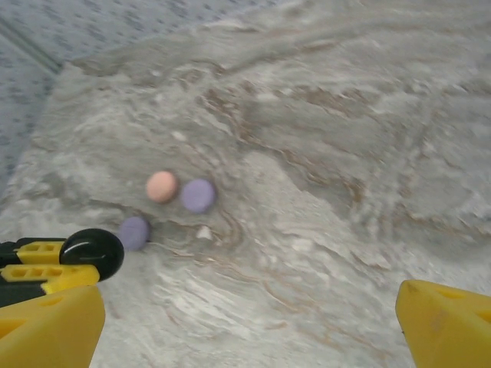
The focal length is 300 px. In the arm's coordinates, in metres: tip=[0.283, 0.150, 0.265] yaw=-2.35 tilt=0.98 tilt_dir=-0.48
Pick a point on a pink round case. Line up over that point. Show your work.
Pink round case: pixel (161, 186)
Where the gripper would land: (349, 323)
Gap right in the image ≈ -0.231 m
Gap up in the image ≈ 0.189 m
Image right, in the arm's axes = (cos(yaw), sin(yaw)) = (cos(-2.35), sin(-2.35)) = (-0.703, -0.711)
Image up, in the arm's axes = (-sin(yaw), cos(yaw)) = (0.711, -0.703)
Move = gap right × image right + gap up × image up = -0.231 × (-0.703, -0.711) + 0.189 × (0.711, -0.703) = (0.297, 0.031) m
Target = tip + move = (0.283, 0.150) + (0.297, 0.031) = (0.580, 0.181) m
Distance to move = √(0.297² + 0.031²) = 0.299 m
Lined up before the move (within 0.02 m)? 0.299 ≥ 0.02, so no
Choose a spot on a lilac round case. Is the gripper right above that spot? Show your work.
Lilac round case: pixel (198, 195)
Where the gripper would land: (349, 323)
Gap right in the image ≈ -0.168 m
Gap up in the image ≈ 0.163 m
Image right, in the arm's axes = (cos(yaw), sin(yaw)) = (cos(-2.35), sin(-2.35)) = (-0.703, -0.711)
Image up, in the arm's axes = (-sin(yaw), cos(yaw)) = (0.711, -0.703)
Move = gap right × image right + gap up × image up = -0.168 × (-0.703, -0.711) + 0.163 × (0.711, -0.703) = (0.234, 0.005) m
Target = tip + move = (0.283, 0.150) + (0.234, 0.005) = (0.517, 0.155) m
Distance to move = √(0.234² + 0.005²) = 0.234 m
Lined up (within 0.02 m)? 0.234 ≥ 0.02, so no
